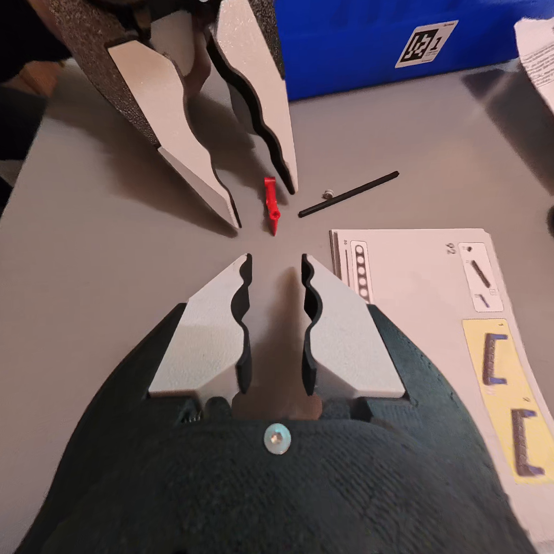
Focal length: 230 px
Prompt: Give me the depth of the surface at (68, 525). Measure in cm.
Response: 3.9 cm

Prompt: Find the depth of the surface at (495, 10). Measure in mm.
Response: 187 mm

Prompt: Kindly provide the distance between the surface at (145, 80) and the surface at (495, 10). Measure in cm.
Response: 27.8 cm

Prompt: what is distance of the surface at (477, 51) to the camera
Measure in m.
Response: 0.222 m

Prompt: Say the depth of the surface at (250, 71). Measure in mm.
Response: 127 mm

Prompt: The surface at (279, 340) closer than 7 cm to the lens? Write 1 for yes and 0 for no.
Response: 0

